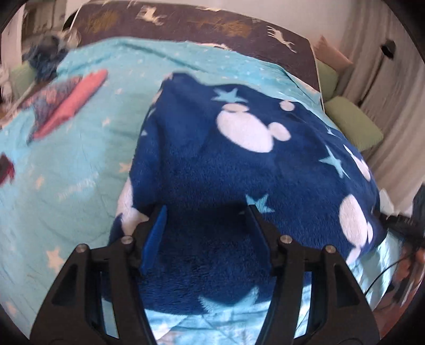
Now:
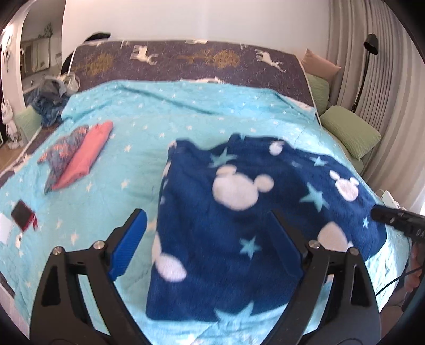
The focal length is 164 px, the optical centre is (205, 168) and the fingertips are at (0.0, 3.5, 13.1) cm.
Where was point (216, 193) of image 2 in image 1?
[221, 126]
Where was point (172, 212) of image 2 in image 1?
[153, 144]
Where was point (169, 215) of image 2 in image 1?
[149, 148]
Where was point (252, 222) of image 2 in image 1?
[265, 173]
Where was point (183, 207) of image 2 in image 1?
[170, 138]
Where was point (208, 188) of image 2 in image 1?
[209, 119]
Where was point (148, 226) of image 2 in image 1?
[125, 168]
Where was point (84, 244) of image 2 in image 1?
[51, 190]
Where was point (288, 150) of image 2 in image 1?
[302, 109]
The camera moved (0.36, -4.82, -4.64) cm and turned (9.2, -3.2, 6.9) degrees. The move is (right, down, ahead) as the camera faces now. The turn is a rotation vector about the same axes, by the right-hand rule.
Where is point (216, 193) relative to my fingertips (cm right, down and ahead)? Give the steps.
In image 1: (221, 126)
Lens distortion: small
Without the rotation = (221, 126) rotated by (-9.2, 3.2, -6.9) degrees = (226, 151)
Disparity in y = 151 − 193 = -42 px
Pixels from centre = 151 − 168 = -17 px
Depth = (focal length × move down − pixels from centre × move ahead) ÷ disparity = (164 × (-4.82) − (-17) × (-4.64)) ÷ (-42) = (-790.48 − 78.88) ÷ (-42) = -869.36 ÷ (-42) = 20.7 cm
Right of the camera = (x − centre x) × depth ÷ focal length = (216 − 205) × 20.7 ÷ 164 = 1.4 cm
Down from the camera = (y − centre y) × depth ÷ focal length = (193 − 168) × 20.7 ÷ 164 = 3.2 cm
Offset = (right, down, depth) − fingertips = (1.4, 3.2, 20.7) − (0.0, 3.5, 13.1) = (1.4, -0.3, 7.6) cm
Between the fingers? no
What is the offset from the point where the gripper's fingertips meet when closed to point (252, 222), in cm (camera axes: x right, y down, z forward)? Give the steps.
In image 1: (265, 173)
Lens distortion: too large to triangulate
Depth ≈ 18.0 cm
Right of the camera ≈ 5.5 cm
Down from the camera ≈ 6.4 cm
Offset = (right, down, depth) − fingertips = (5.5, 6.4, 18.0) − (0.0, 3.5, 13.1) = (5.5, 2.9, 4.9) cm
Between the fingers? no
